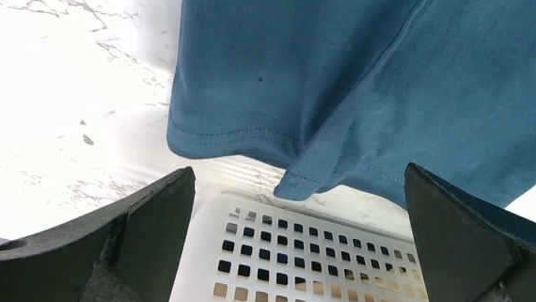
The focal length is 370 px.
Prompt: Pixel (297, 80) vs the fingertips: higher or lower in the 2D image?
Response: Higher.

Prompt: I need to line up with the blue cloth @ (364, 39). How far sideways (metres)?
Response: 0.028 metres right.

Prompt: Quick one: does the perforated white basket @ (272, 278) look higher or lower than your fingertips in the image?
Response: Lower.

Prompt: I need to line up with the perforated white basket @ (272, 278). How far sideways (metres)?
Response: 0.014 metres left.

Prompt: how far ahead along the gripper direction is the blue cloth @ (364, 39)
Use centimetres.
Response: 4.6 centimetres.

